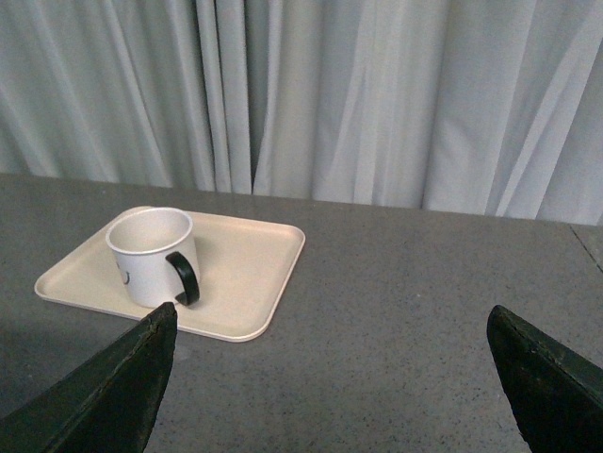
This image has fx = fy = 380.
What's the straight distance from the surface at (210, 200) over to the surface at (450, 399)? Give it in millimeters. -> The segment joining the surface at (210, 200) and the surface at (450, 399) has a length of 505 mm.
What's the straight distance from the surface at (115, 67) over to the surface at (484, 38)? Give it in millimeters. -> The segment joining the surface at (115, 67) and the surface at (484, 38) has a length of 559 mm.
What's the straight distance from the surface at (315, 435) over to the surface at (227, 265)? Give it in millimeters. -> The segment joining the surface at (315, 435) and the surface at (227, 265) has a length of 262 mm.
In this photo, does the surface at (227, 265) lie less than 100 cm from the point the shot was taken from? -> Yes
